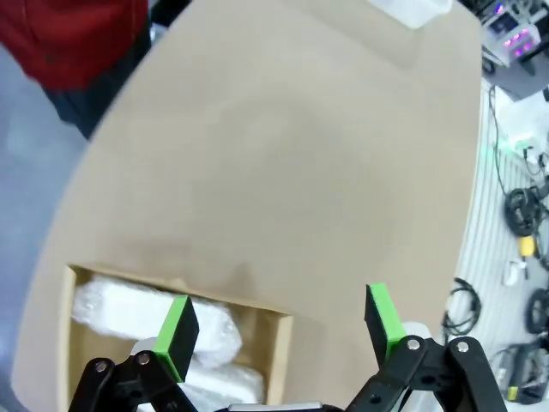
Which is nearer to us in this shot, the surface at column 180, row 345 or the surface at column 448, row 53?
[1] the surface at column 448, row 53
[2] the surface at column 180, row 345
2
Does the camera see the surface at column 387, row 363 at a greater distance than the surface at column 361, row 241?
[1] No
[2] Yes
1
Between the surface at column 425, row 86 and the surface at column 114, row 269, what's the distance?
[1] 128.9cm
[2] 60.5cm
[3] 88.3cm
2
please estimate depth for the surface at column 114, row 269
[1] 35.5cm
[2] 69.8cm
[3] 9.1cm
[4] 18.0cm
1
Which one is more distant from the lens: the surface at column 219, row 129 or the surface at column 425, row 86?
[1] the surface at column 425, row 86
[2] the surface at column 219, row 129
1
